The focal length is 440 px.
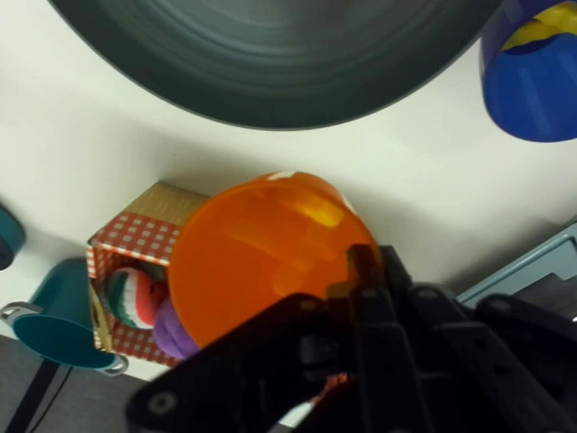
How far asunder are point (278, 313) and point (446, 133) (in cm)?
25.6

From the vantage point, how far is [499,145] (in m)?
0.328

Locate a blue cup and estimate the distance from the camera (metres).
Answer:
(575,91), 0.247 metres

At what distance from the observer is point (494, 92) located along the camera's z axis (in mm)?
248

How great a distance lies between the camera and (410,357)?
0.093 meters

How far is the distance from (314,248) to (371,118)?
16.3 cm

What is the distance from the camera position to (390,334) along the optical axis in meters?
0.101

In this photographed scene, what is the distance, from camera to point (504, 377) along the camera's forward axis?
0.086 metres

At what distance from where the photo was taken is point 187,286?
0.176 metres

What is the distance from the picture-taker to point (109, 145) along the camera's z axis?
1.225ft

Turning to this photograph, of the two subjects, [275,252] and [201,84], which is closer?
[275,252]

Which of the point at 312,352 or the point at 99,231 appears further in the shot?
the point at 99,231

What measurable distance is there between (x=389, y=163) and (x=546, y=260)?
143 mm

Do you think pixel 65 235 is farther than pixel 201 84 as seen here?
Yes

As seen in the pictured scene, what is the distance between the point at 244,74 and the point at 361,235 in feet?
0.506

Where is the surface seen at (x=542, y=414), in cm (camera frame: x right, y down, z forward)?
(4.3, 3.3, 7.4)

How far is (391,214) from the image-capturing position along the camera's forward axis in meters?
0.390

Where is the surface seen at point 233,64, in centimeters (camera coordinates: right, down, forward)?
(-3.4, -9.4, 27.1)
